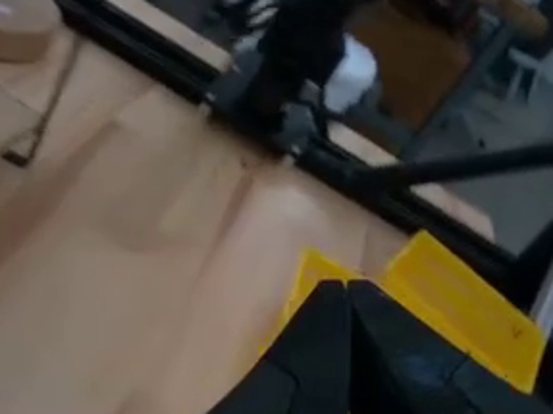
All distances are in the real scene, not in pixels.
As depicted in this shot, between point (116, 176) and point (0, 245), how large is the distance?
0.140 metres

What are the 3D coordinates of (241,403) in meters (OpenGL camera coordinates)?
(-0.004, -0.020, -0.064)

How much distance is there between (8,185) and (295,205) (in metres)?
0.290

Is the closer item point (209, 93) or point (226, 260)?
point (226, 260)

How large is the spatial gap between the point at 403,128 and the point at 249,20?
2.351 m

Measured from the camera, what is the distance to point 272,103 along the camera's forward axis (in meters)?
0.694

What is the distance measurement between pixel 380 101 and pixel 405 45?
0.267 metres

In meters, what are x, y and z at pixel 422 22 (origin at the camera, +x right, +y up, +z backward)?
(0.625, 0.788, -2.636)

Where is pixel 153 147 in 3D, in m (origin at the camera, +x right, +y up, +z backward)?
(-0.119, 0.058, -0.610)

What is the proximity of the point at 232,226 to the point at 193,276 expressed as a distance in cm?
9.1

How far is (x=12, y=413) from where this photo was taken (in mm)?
341

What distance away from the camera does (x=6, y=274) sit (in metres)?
0.409

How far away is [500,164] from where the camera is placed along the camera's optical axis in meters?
0.678

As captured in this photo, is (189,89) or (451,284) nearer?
(451,284)

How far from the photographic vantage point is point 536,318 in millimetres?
657

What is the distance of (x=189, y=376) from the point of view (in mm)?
419

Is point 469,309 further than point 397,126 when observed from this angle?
No

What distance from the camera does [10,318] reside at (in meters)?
0.384

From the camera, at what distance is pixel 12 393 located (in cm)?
34.8

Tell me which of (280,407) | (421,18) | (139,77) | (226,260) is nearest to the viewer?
(280,407)

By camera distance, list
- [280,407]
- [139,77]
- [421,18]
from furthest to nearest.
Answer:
1. [421,18]
2. [139,77]
3. [280,407]

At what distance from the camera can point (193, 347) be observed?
43.9 cm

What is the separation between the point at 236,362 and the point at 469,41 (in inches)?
103.68
